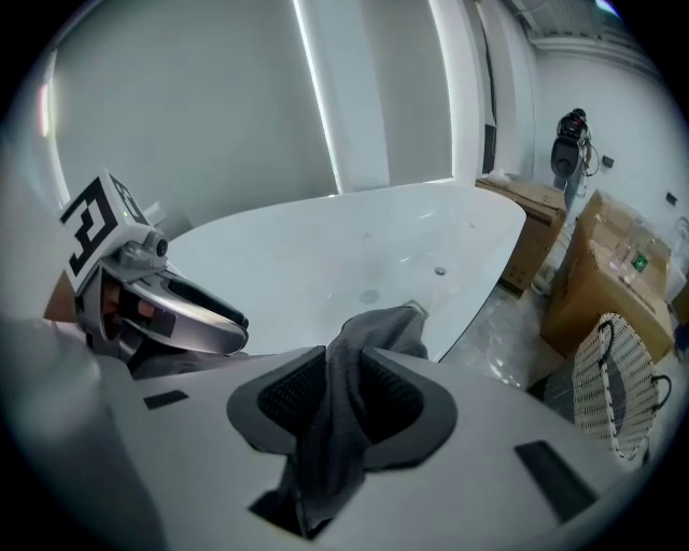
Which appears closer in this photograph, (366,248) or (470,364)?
(470,364)

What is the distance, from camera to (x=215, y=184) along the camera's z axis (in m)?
0.572

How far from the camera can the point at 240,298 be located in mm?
517

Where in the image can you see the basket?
[615,387]

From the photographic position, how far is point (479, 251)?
646 millimetres

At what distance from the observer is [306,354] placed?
0.308 ft

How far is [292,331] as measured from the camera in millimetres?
633

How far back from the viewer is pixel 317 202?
632mm

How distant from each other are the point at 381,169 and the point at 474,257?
2.033 ft

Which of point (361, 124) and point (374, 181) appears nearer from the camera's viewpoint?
point (361, 124)

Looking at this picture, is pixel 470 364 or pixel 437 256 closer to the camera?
pixel 470 364

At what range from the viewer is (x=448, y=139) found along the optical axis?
34.93 inches

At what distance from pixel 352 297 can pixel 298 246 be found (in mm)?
331

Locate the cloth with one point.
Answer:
(366, 329)

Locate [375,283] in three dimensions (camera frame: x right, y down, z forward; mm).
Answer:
(139, 66, 781)

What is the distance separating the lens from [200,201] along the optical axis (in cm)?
57.1

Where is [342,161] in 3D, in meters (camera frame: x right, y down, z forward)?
(-0.018, -0.513, 0.687)

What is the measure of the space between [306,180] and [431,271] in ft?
2.607

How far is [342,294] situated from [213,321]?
0.660 m
